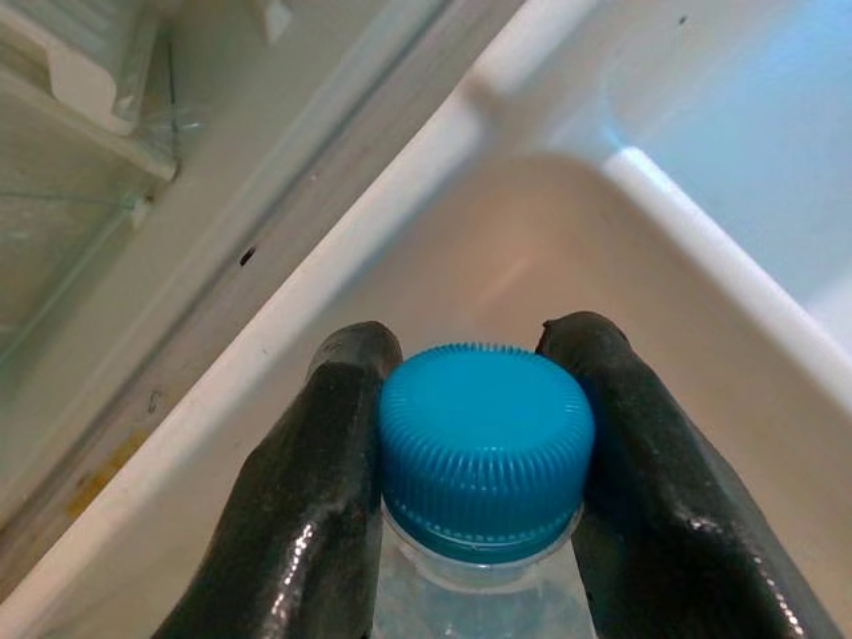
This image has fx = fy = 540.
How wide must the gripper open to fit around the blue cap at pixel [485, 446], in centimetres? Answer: The blue cap at pixel [485, 446]: about 3 centimetres.
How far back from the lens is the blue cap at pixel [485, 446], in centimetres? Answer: It's about 6 centimetres away.
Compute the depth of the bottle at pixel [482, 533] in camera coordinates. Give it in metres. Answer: Maybe 0.07 metres.
